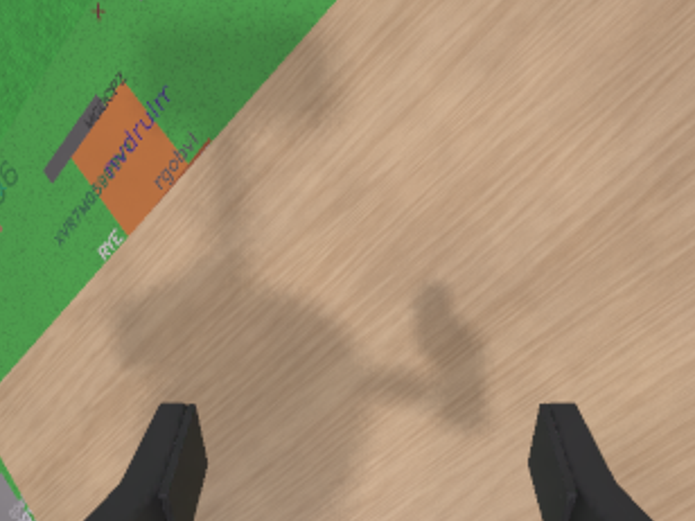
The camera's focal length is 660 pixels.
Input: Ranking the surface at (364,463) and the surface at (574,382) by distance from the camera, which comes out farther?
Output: The surface at (364,463)
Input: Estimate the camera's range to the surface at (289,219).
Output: 25.4 centimetres
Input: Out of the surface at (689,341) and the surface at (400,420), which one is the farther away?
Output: The surface at (400,420)
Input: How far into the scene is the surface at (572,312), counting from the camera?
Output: 20.8 centimetres
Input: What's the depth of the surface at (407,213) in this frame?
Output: 23.3 centimetres
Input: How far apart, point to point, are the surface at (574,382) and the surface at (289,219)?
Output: 11.9 centimetres
